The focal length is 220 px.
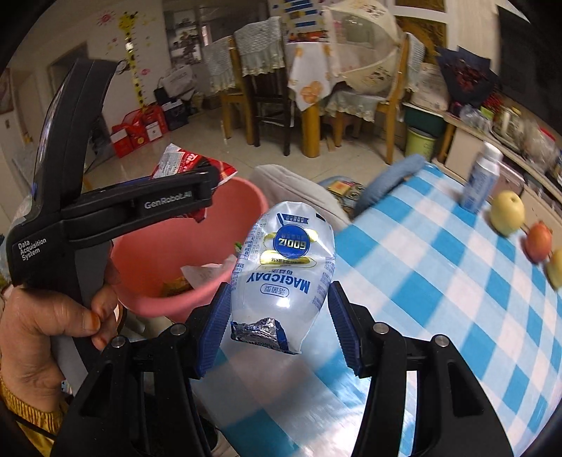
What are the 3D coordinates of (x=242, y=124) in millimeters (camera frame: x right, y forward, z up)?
(-407, 1975, 1090)

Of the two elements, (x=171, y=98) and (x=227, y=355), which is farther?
(x=171, y=98)

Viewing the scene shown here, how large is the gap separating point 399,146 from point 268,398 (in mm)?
1755

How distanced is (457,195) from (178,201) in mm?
473

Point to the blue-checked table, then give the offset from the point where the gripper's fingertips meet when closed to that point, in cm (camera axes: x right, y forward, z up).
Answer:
(439, 298), offset (18.4, 6.9, -4.2)

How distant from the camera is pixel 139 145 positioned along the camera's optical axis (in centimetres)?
219.1

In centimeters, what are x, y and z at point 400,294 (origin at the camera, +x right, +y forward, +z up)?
(13.4, 21.2, -6.9)

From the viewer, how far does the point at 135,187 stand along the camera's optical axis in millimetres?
84

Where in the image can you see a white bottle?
(479,182)

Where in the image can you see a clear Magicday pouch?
(284, 267)

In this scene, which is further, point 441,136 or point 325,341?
point 441,136

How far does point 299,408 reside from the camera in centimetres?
14.2

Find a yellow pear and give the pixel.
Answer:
(507,212)

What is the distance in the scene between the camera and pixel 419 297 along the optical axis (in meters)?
0.204

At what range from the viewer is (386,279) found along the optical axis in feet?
0.747

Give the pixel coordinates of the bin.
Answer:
(158, 253)

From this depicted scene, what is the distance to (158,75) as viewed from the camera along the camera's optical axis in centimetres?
204.5

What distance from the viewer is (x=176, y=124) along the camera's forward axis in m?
2.422

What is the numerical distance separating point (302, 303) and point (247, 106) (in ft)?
5.408

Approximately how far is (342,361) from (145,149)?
2839 mm

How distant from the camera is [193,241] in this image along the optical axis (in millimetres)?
350

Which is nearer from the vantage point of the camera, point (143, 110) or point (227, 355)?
point (227, 355)
